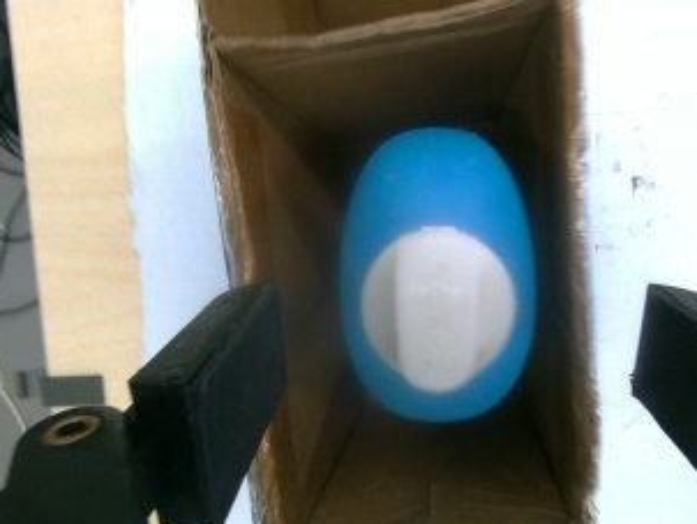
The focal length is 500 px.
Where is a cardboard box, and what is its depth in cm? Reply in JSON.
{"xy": [335, 72], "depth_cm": 15.5}
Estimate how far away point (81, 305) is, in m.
0.321
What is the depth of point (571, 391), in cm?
14.3
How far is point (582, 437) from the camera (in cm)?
13.9
